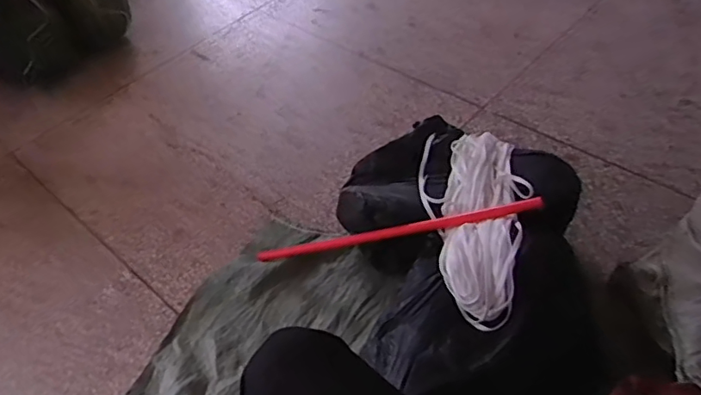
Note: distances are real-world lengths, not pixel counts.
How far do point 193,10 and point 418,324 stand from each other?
173.1cm

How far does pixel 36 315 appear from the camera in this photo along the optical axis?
122.3cm

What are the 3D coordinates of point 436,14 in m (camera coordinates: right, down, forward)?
(0.293, -0.628, 1.928)

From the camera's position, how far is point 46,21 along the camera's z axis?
5.821ft

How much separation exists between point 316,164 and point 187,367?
626 mm

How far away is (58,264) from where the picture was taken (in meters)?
1.316

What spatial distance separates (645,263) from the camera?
3.328ft

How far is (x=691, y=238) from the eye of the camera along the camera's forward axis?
0.900 m

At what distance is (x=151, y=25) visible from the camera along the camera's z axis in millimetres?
2110

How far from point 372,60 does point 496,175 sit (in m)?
0.833

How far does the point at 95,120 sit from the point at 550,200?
130.4 centimetres

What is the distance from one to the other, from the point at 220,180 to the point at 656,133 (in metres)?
1.150

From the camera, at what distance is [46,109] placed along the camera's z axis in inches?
68.24

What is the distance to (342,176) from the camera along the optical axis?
1462 mm

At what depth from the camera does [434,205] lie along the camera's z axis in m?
1.113

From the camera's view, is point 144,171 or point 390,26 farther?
point 390,26

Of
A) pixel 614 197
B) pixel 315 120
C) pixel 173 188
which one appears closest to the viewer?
pixel 614 197

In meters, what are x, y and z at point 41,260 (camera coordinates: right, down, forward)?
(-0.734, 0.150, 1.332)

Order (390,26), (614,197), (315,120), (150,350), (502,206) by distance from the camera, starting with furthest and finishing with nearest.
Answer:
(390,26) → (315,120) → (614,197) → (150,350) → (502,206)

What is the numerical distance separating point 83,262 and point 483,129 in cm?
107.5

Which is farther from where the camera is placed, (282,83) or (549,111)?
(282,83)

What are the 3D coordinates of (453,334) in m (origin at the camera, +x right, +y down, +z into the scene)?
(0.164, 0.218, 0.895)

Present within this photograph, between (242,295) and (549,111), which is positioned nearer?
(242,295)
